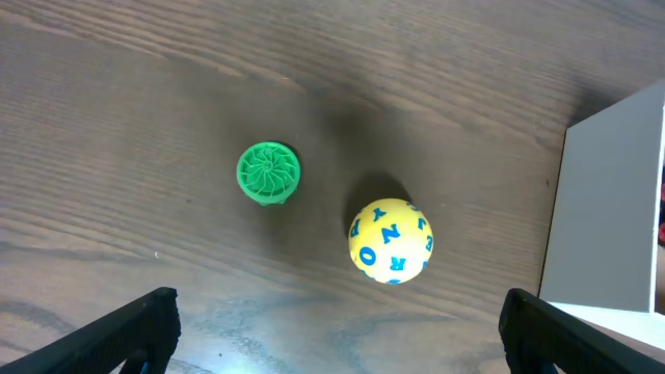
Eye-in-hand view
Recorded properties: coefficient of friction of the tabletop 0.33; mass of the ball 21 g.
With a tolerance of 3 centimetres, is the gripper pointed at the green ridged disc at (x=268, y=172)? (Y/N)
N
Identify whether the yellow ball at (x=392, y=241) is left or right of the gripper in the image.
right
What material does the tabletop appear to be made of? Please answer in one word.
Wood
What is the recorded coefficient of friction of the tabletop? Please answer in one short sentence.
The recorded coefficient of friction of the tabletop is 0.33.
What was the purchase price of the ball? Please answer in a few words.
The photo cannot show that.
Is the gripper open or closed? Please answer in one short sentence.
The gripper is open.
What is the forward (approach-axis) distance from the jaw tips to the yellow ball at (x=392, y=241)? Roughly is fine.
approximately 13 centimetres
